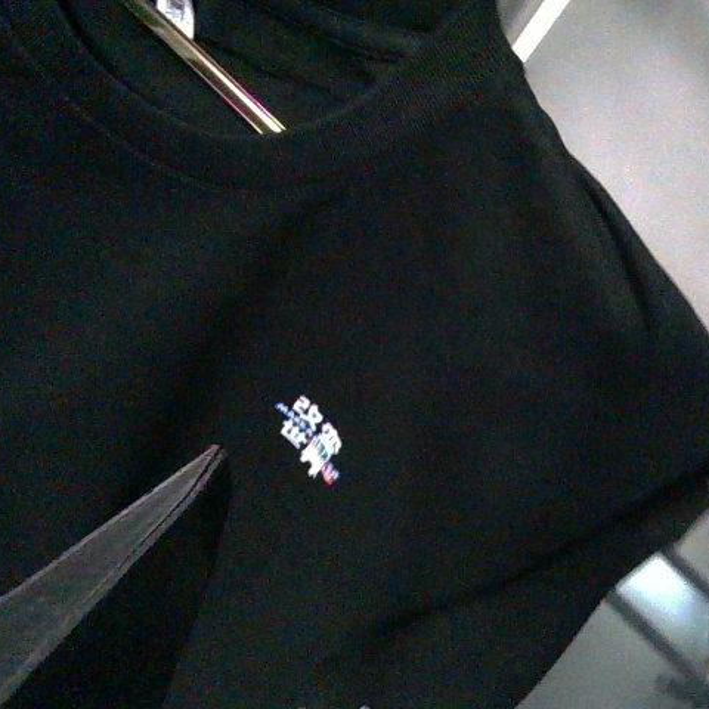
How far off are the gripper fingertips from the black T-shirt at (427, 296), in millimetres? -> roughly 118 millimetres
